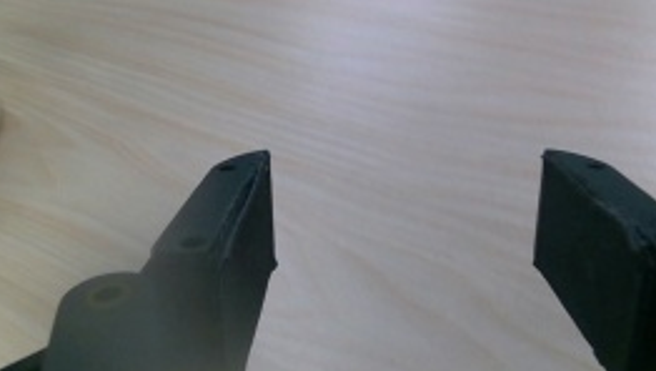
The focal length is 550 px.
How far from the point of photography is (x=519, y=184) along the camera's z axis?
0.675 feet

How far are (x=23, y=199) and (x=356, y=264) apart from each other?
14.9 cm

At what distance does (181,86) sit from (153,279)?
0.745 ft

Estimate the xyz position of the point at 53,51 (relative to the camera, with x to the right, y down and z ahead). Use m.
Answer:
(-0.161, -0.079, 0.326)

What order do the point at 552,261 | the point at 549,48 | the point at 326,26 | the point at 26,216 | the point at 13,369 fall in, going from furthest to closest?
the point at 326,26 > the point at 549,48 > the point at 26,216 > the point at 552,261 > the point at 13,369

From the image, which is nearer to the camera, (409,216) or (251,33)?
(409,216)

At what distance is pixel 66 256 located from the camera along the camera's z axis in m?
0.214

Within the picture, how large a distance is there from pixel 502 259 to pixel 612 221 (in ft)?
0.373

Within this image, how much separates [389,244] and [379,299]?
0.074 feet

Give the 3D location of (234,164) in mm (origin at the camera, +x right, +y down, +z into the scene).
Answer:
(-16, -4, 96)

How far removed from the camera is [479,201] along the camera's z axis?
203 millimetres

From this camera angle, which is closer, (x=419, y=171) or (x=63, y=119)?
(x=419, y=171)

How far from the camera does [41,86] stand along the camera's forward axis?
301 millimetres

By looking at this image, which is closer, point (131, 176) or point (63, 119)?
point (131, 176)

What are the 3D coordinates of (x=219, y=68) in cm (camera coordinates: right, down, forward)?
(-5.7, -6.2, 29.0)

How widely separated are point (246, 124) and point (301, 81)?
0.125 feet

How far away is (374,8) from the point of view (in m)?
0.311

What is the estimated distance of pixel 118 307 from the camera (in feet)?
0.219

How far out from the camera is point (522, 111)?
233 millimetres

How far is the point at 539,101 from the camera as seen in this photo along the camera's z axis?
237mm

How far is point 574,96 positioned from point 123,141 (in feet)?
0.679

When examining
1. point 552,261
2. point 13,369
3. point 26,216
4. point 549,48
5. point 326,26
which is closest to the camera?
point 13,369

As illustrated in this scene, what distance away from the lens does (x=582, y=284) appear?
0.083 metres
